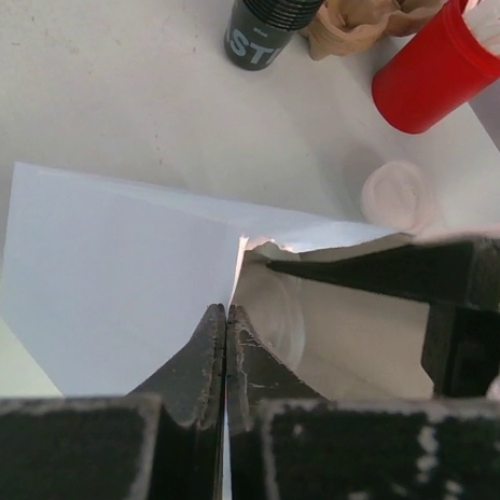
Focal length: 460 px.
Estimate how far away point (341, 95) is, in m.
0.605
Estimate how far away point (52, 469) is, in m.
0.031
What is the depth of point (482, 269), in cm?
13.8
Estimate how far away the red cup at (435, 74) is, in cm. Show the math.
Physical span ~ 14.4 cm
Edges: (386, 118), (476, 39)
Span in pixels = sqrt((476 - 386)**2 + (118 - 39)**2) = 120 px
Distance = focal length * physical span / span in pixels = 460 * 14.4 / 120 = 55.2 cm
